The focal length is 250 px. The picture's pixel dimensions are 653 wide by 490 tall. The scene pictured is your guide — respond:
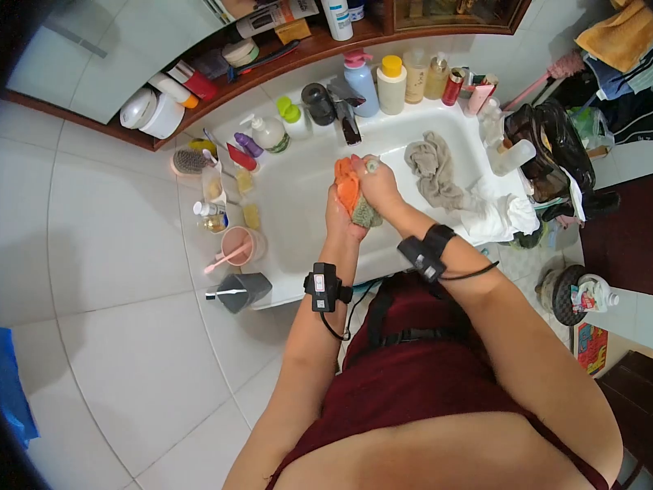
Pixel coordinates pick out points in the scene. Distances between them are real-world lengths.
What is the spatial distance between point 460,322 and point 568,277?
3.416ft

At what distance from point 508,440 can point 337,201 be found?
0.407 meters

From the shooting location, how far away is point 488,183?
1.750ft

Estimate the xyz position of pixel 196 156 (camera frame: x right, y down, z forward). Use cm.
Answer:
(-31.8, -21.2, 52.6)

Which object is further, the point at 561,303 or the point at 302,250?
the point at 561,303

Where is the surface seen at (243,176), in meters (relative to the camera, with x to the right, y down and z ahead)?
(-0.230, -0.187, 0.649)

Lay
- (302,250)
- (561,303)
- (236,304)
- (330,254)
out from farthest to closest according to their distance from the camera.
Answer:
1. (561,303)
2. (302,250)
3. (236,304)
4. (330,254)

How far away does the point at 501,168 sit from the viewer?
0.481 m

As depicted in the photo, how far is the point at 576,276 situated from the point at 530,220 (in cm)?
75.6

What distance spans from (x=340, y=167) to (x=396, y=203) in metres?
0.126

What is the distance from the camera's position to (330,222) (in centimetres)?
42.6

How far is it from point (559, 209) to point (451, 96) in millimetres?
819

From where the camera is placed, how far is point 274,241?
0.681 metres

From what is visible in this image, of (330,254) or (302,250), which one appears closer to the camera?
(330,254)

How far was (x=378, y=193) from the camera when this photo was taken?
1.305 ft

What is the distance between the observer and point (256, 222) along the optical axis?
25.28 inches

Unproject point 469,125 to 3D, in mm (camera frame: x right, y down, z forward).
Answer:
(375, -330, 545)

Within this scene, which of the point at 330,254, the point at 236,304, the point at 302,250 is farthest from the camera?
the point at 302,250

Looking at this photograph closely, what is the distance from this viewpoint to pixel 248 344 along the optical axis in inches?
24.17

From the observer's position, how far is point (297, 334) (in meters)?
0.369

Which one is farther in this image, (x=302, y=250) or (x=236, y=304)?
(x=302, y=250)

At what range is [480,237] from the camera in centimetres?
53.0

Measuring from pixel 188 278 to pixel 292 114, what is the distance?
1.439 ft
